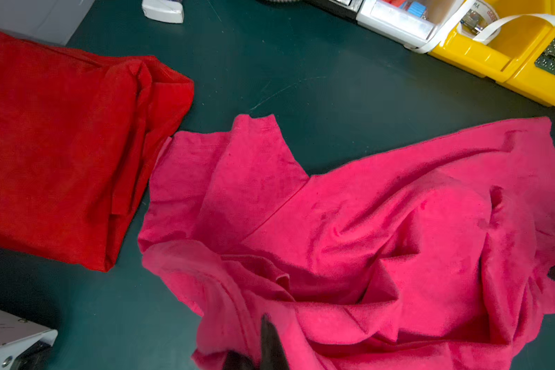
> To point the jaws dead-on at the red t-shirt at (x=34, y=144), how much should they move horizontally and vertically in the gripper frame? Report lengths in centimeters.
left: 22.3 centimeters; up: 3.2 centimeters
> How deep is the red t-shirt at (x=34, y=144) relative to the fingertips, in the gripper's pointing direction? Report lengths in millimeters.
172 millimeters
